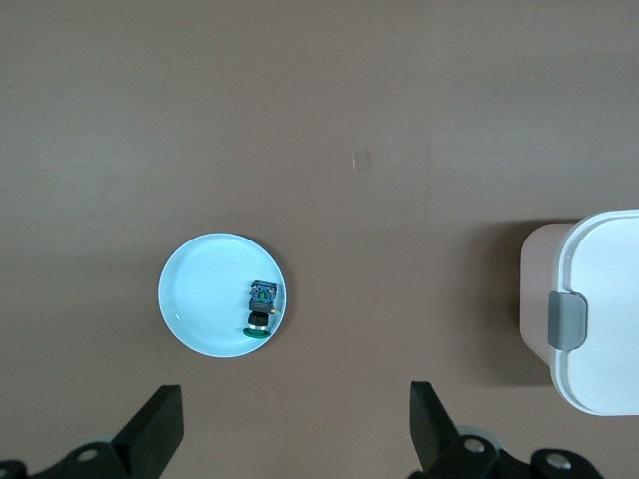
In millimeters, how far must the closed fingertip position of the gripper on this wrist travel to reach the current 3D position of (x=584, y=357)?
413

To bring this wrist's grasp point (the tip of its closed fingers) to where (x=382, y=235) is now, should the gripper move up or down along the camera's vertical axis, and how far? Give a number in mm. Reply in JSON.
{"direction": "up", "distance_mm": 75}

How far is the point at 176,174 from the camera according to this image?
0.553 metres

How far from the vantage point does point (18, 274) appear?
571 mm

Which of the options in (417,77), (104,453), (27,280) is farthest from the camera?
(27,280)

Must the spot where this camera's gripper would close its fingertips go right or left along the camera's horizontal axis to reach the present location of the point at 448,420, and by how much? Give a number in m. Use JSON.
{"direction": "right", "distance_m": 0.049}

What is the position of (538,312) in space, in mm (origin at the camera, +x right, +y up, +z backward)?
(275, -88, -489)

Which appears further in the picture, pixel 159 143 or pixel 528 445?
pixel 528 445

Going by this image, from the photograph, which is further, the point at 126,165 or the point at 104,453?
the point at 126,165

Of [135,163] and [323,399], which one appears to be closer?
[135,163]

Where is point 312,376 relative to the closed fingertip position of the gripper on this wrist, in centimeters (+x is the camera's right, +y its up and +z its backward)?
(-0.6, -14.0, -42.4)

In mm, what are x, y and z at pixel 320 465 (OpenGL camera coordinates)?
(-3, -350, -606)

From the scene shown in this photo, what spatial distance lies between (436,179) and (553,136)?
0.176 meters

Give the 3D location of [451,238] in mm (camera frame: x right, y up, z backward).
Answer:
(188, 8, -564)

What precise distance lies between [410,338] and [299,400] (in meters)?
0.196

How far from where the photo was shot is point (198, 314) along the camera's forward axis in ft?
1.887

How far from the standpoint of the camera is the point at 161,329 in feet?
1.904

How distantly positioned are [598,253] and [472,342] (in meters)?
0.227

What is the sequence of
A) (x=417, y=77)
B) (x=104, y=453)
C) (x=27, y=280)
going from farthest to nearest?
(x=27, y=280)
(x=417, y=77)
(x=104, y=453)

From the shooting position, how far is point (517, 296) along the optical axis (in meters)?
0.574

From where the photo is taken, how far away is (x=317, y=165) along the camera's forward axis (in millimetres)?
551

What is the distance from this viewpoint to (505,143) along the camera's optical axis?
1.796 feet

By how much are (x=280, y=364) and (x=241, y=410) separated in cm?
9.7

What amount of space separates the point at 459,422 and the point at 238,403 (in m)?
0.345

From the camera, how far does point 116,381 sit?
59.0 centimetres

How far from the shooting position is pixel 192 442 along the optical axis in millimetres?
602

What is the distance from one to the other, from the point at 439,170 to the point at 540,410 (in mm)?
405
